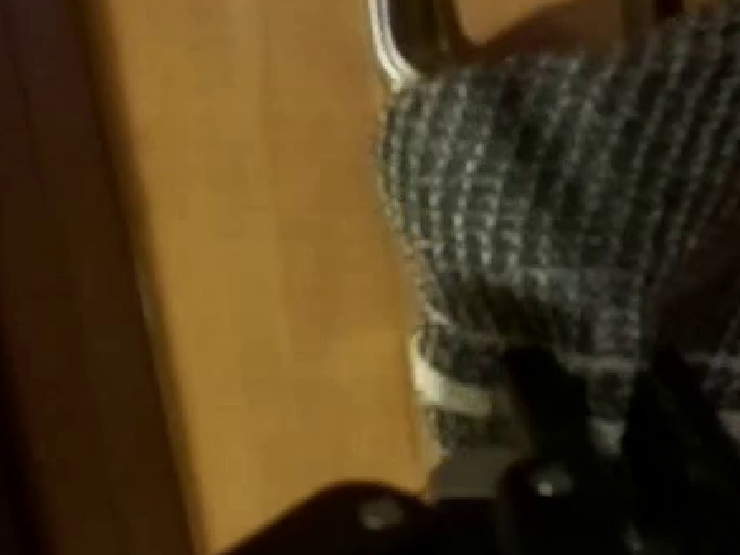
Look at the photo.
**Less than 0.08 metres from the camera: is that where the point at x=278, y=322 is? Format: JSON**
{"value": false}

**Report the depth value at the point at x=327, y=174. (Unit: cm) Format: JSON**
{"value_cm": 18.2}

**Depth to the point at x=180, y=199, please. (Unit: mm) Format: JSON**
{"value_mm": 168}

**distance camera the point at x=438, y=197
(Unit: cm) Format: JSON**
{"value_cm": 16.8}

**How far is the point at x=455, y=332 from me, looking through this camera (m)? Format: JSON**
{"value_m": 0.173}

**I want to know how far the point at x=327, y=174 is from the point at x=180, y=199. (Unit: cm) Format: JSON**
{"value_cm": 2.5}

